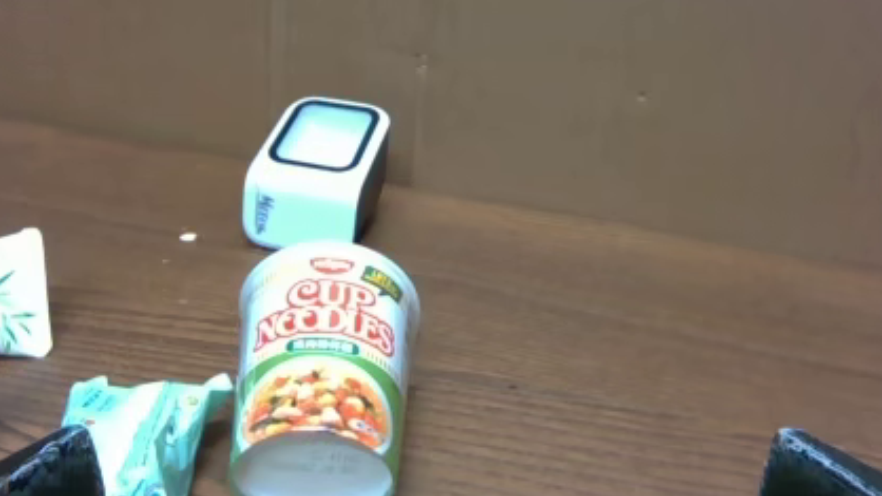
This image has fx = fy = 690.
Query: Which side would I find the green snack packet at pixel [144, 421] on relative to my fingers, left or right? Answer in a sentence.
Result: With the gripper as reference, the green snack packet at pixel [144, 421] sits to the left.
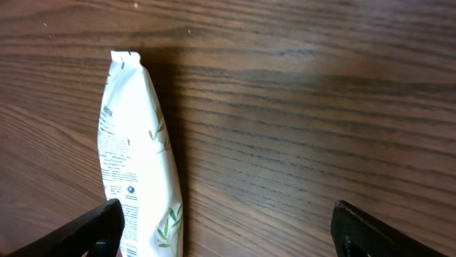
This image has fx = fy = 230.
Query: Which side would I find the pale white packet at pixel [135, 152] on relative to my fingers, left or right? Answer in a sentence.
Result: With the gripper as reference, the pale white packet at pixel [135, 152] sits to the left.
